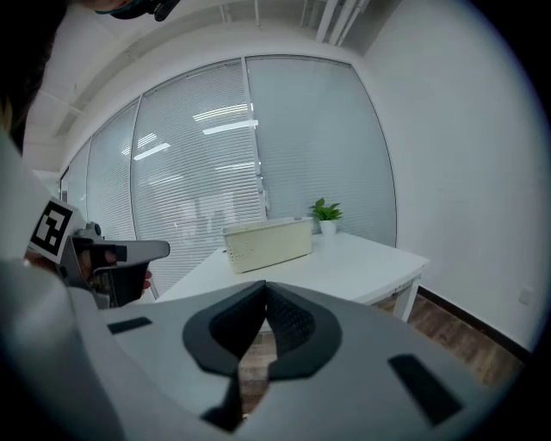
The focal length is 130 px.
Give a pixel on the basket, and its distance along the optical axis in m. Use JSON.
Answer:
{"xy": [268, 242], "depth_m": 0.431}

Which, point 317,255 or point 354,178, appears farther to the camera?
point 354,178

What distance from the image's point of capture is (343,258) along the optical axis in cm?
40.4

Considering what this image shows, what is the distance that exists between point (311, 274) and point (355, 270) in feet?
0.424

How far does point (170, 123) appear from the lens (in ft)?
2.378

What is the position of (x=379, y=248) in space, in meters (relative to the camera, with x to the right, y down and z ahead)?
(0.413, 0.110, 0.411)

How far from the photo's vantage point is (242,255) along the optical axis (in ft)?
1.325

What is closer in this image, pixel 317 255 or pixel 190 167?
pixel 317 255

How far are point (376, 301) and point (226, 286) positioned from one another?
1.275 ft

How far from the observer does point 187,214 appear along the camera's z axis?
2.607 feet

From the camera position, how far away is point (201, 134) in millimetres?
748

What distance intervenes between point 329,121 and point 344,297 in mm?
1065

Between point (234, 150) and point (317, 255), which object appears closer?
point (317, 255)

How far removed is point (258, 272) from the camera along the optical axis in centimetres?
40.7

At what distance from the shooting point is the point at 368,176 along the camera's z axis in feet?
2.651

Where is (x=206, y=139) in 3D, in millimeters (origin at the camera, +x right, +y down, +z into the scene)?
(-450, -549, 754)

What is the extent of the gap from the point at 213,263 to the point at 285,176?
25.18 inches

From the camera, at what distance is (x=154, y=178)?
29.98 inches
